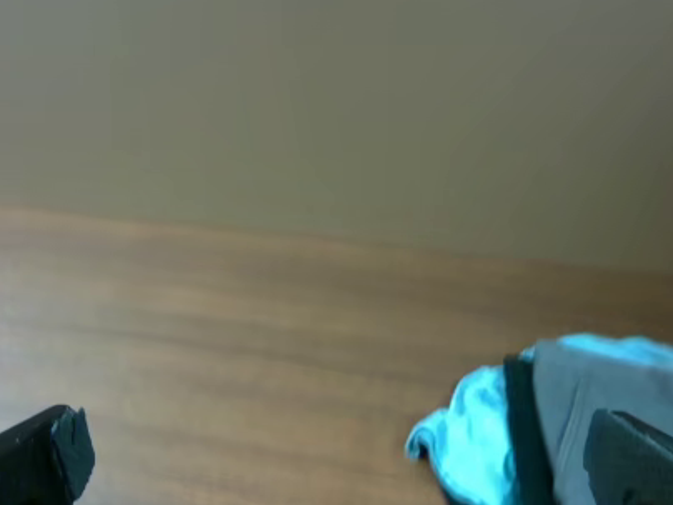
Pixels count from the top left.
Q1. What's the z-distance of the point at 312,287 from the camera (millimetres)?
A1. 599 mm

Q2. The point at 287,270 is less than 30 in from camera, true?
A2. yes

